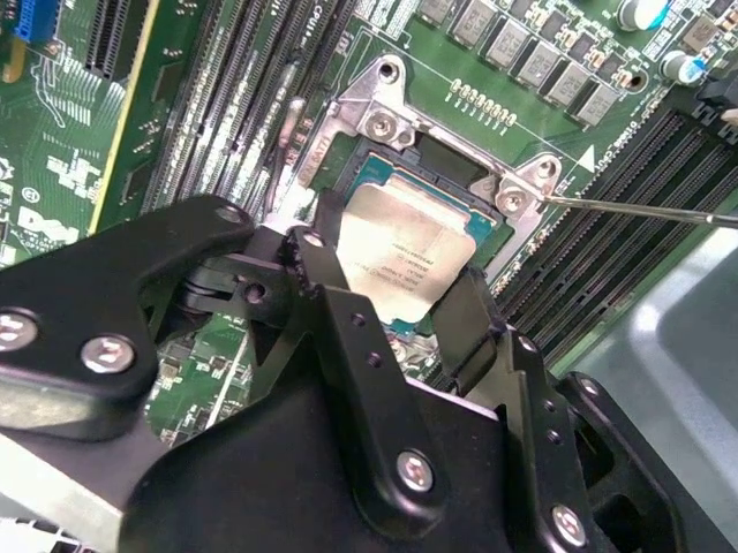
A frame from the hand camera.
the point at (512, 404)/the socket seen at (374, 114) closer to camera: point at (512, 404)
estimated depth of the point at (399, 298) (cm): 16
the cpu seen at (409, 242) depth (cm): 15
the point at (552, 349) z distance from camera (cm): 18
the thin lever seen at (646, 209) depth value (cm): 11
